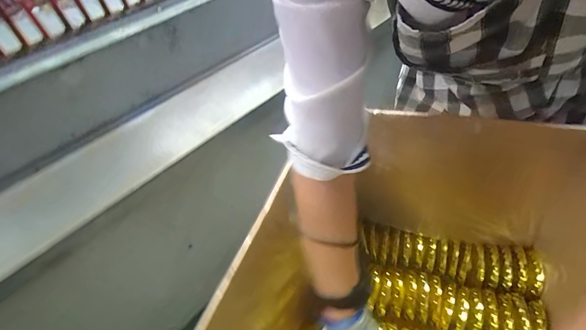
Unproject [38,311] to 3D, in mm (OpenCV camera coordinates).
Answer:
(-525, 302, 632)

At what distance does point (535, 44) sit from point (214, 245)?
0.96 meters

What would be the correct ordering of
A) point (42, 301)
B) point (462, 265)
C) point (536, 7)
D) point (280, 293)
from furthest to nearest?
1. point (42, 301)
2. point (462, 265)
3. point (280, 293)
4. point (536, 7)

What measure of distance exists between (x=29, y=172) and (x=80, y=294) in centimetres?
29.5

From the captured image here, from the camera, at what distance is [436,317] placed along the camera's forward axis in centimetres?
51.2

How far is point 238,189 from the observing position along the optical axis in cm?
103.4

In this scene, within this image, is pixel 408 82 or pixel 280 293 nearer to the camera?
pixel 280 293

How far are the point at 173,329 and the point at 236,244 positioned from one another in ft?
1.12

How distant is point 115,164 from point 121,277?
0.943 feet

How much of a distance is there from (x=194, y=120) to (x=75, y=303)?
49.9 centimetres

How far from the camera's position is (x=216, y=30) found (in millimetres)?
935

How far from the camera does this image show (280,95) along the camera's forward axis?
0.81 m

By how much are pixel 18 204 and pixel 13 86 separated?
10.11 inches

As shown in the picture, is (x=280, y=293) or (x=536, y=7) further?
(x=280, y=293)

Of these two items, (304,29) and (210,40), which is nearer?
(304,29)

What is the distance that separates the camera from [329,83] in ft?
0.95

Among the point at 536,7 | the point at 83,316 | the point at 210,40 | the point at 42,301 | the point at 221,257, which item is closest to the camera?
the point at 536,7

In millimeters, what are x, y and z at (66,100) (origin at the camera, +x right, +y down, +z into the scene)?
(-525, -149, 712)

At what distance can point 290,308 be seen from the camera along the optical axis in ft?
1.67

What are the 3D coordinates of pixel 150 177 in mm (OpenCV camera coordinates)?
(-287, 26, 615)

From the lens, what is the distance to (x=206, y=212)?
0.95 meters

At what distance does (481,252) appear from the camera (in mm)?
562

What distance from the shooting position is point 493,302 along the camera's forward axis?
1.640 ft
